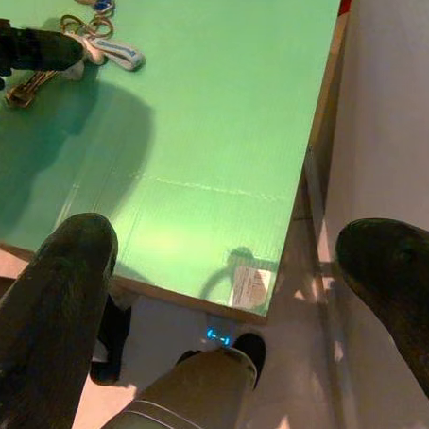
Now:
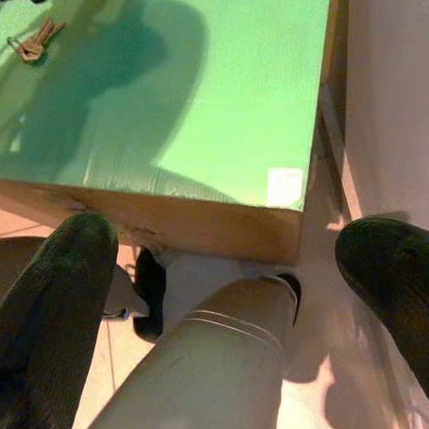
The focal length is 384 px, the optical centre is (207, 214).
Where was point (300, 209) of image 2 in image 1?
[264, 314]
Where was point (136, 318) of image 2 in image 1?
[93, 363]
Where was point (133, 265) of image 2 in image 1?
hidden
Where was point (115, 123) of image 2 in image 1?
[79, 187]
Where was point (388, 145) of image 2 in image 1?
hidden
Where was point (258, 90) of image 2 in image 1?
[234, 175]
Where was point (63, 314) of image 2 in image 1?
on the gripper
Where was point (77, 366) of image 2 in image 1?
on the gripper
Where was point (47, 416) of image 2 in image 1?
on the gripper
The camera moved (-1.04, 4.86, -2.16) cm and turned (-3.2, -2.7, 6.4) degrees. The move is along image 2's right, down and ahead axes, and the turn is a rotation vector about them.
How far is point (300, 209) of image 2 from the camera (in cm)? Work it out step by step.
Match in image 1: (264, 314)
Lens distortion: small
Without the rotation = (264, 314) rotated by (3.2, 2.7, -6.4) degrees = (291, 284)
Disparity in y = 284 − 209 = 75 px
Pixels from centre = 284 − 214 = 70 px
Depth = (focal length × move down − pixels from centre × move ahead) / disparity = (384 × 4.86 − 70 × (-2.16)) / 75 = (1866.24 − (-151.2)) / 75 = 2017.44 / 75 = 26.9 cm
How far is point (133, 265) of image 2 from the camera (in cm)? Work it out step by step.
Match in image 1: hidden, so can't triangulate
Depth ≈ 74.6 cm
